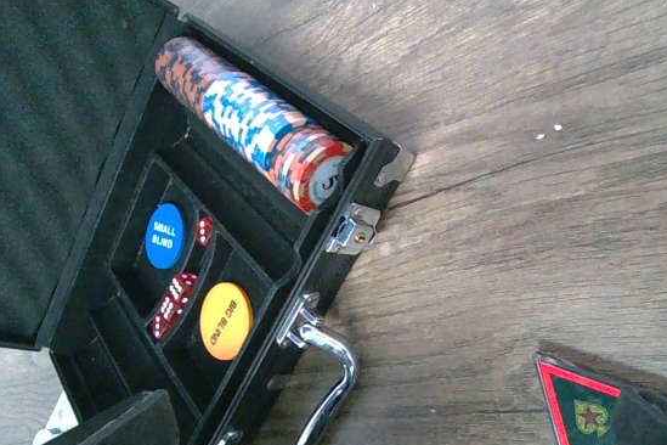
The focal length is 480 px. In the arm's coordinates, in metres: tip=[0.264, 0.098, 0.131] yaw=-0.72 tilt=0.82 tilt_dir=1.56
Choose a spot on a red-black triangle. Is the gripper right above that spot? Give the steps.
Red-black triangle: at (580, 395)
Where the gripper would land: (552, 373)
Offset right in the image ≈ 0.011 m
Offset up in the image ≈ -0.008 m
Image right, in the arm's axes = (cos(yaw), sin(yaw)) = (cos(-0.72), sin(-0.72)) = (0.752, -0.659)
Image up, in the arm's axes = (-sin(yaw), cos(yaw)) = (0.659, 0.752)
Move = offset right · image right + offset up · image up = 0.011 · (0.752, -0.659) + (-0.008) · (0.659, 0.752) = (0.003, -0.013) m
Goal = tip + move = (0.264, 0.098) + (0.003, -0.013) = (0.267, 0.085) m
Length of the move = √(0.003² + (-0.013)²) = 0.013 m
Lined up (within 0.02 m)? 0.013 < 0.02, so yes
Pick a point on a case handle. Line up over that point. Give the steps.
Case handle: at (303, 328)
Where the gripper would land: (552, 373)
Offset right in the image ≈ -0.117 m
Offset up in the image ≈ 0.015 m
Image right, in the arm's axes = (cos(yaw), sin(yaw)) = (cos(-0.72), sin(-0.72)) = (0.752, -0.659)
Image up, in the arm's axes = (-sin(yaw), cos(yaw)) = (0.659, 0.752)
Move = offset right · image right + offset up · image up = -0.117 · (0.752, -0.659) + 0.015 · (0.659, 0.752) = (-0.078, 0.088) m
Goal = tip + move = (0.264, 0.098) + (-0.078, 0.088) = (0.186, 0.186) m
Length of the move = √((-0.078)² + 0.088²) = 0.118 m
Lined up before moving (within 0.02 m)? 0.118 ≥ 0.02, so no
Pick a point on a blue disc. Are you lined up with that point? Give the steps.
Blue disc: at (164, 237)
Where the gripper would land: (552, 373)
Offset right in the image ≈ -0.273 m
Offset up in the image ≈ 0.079 m
Image right, in the arm's axes = (cos(yaw), sin(yaw)) = (cos(-0.72), sin(-0.72)) = (0.752, -0.659)
Image up, in the arm's axes = (-sin(yaw), cos(yaw)) = (0.659, 0.752)
Move = offset right · image right + offset up · image up = -0.273 · (0.752, -0.659) + 0.079 · (0.659, 0.752) = (-0.153, 0.239) m
Goal = tip + move = (0.264, 0.098) + (-0.153, 0.239) = (0.111, 0.337) m
Length of the move = √((-0.153)² + 0.239²) = 0.284 m
Lined up (within 0.02 m)? 0.284 ≥ 0.02, so no
